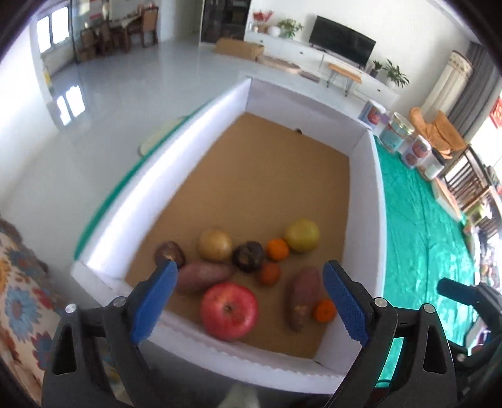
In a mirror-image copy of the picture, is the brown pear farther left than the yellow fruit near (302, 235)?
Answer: no
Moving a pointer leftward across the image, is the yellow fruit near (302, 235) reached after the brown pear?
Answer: no
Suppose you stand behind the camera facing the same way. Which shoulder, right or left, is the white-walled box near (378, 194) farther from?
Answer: left
